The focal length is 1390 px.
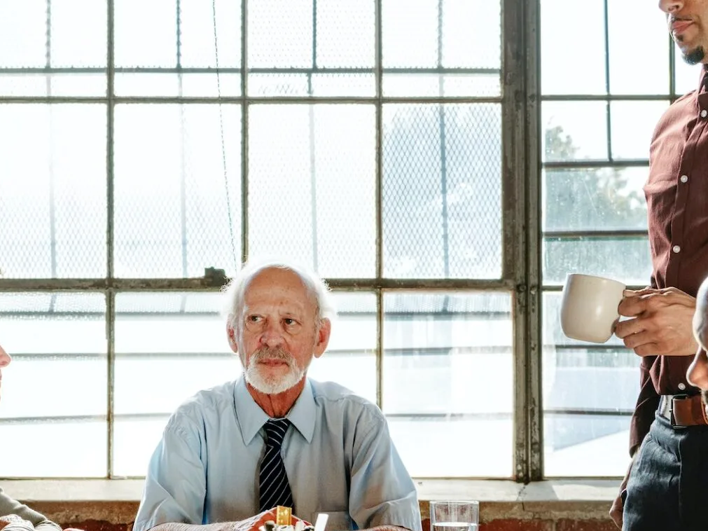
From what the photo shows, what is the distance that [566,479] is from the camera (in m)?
4.26

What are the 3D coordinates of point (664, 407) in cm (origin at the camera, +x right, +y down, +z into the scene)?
(56, 26, 254)

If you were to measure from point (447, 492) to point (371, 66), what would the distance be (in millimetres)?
1308

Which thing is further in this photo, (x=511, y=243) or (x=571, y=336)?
(x=511, y=243)

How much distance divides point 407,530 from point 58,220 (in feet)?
5.72

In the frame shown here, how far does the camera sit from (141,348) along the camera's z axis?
420 cm

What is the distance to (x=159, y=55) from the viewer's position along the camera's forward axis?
13.8 ft

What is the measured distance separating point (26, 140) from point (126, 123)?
0.31 m

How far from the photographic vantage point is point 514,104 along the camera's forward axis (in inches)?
168

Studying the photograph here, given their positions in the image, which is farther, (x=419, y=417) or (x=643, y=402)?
(x=419, y=417)

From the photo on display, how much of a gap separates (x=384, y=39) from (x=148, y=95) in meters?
0.75

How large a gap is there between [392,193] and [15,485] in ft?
4.72

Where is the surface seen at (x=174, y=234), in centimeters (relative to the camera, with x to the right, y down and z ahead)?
(-55, -10, 421)

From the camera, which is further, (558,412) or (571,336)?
(558,412)

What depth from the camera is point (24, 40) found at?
13.7ft

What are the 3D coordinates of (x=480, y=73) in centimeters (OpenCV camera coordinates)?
(39, -59, 429)

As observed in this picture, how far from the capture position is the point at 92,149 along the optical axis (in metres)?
4.19

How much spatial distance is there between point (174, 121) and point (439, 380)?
1133 millimetres

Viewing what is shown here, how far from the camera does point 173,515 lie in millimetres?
2978

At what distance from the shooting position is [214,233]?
13.8ft

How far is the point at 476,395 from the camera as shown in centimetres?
426
